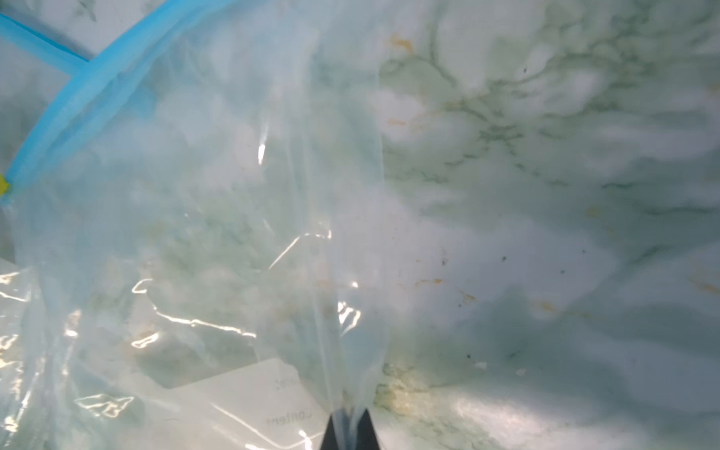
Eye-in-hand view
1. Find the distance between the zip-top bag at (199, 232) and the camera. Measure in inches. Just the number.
6.3
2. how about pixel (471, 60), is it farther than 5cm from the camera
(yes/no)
Yes
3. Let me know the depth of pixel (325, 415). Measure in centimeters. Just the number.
14.3
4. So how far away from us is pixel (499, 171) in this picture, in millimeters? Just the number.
122
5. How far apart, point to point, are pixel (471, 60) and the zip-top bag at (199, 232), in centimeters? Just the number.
13.6
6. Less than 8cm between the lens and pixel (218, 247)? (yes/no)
No
